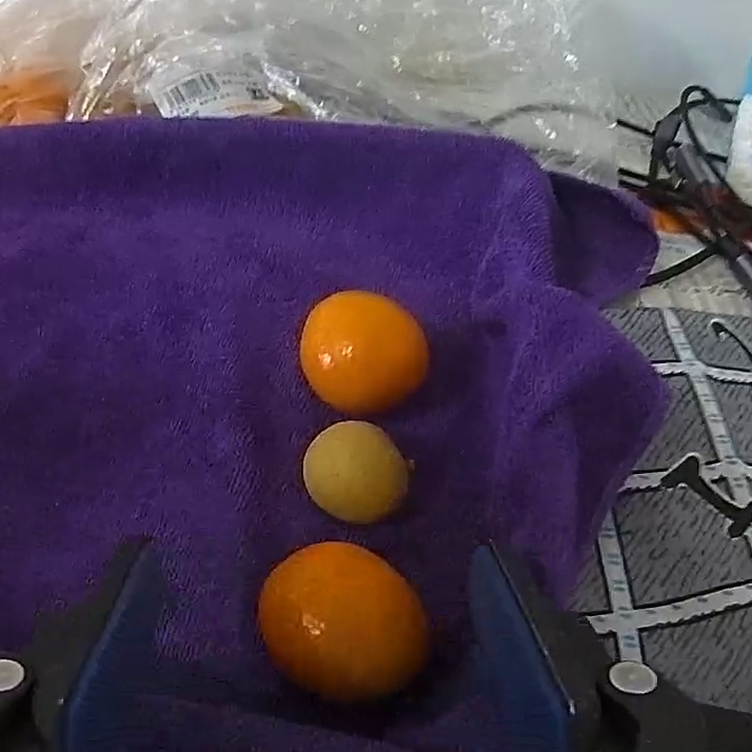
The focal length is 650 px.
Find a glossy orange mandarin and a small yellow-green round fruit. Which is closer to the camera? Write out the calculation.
Glossy orange mandarin: at (342, 621), depth: about 11.9 cm
Small yellow-green round fruit: at (357, 471), depth: about 14.9 cm
Compare the depths: 11.9 < 14.9
Closer to the camera: glossy orange mandarin
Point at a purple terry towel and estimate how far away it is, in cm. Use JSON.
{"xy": [113, 298], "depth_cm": 21.6}
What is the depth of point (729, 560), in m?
0.139
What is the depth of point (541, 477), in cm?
13.1
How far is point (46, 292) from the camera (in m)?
0.221
